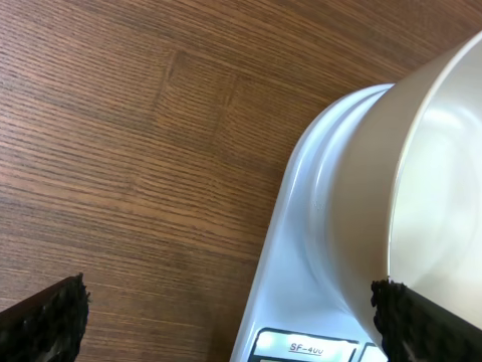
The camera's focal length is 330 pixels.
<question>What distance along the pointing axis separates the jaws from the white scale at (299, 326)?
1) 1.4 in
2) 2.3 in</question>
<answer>2</answer>
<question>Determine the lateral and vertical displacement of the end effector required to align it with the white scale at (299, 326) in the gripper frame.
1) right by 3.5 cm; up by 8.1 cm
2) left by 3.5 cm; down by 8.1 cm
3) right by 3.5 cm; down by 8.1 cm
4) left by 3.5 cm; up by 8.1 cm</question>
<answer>3</answer>
